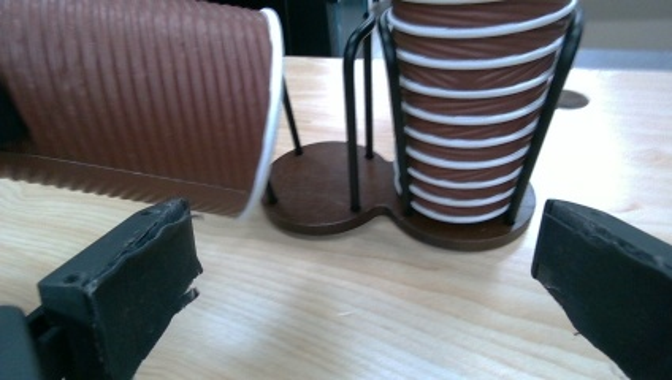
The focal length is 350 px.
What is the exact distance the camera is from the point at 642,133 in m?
0.299

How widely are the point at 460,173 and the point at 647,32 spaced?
150.2cm

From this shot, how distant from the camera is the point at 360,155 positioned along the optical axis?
29.7cm

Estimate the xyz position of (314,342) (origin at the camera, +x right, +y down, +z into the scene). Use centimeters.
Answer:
(-1.1, 8.4, 18.7)

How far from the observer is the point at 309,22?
141.7 centimetres

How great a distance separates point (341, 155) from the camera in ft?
0.979

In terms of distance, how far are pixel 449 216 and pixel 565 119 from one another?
20.3cm

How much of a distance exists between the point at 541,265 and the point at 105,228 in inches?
12.08

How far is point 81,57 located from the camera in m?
0.096

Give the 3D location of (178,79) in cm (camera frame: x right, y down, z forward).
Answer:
(-4.8, -3.3, 10.4)

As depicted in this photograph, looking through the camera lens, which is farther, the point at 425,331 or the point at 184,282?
the point at 425,331

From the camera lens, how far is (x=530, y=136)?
0.184 metres

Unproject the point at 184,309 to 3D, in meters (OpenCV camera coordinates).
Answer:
(-0.093, 0.074, 0.211)

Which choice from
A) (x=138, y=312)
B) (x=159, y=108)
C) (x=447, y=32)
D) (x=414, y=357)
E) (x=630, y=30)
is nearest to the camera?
(x=138, y=312)

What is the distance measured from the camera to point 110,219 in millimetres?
287

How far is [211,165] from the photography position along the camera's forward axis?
11.6 centimetres

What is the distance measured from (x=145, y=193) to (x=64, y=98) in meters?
0.038

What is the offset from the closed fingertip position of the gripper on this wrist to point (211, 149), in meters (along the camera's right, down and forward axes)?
(-0.049, -0.020, 0.001)

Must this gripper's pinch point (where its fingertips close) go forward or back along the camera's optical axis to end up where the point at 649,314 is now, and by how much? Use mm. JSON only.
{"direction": "back", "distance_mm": 51}

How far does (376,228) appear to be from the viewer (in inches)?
9.72

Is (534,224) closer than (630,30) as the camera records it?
Yes

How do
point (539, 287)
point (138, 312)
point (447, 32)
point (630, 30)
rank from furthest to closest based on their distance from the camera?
point (630, 30) > point (539, 287) > point (447, 32) > point (138, 312)

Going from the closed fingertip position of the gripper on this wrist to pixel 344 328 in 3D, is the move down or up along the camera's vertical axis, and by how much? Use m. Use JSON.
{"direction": "down", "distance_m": 0.071}

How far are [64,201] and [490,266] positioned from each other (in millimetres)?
361

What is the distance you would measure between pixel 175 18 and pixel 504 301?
206mm

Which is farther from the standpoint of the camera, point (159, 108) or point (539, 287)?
point (539, 287)

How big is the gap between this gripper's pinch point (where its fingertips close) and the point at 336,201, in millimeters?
143
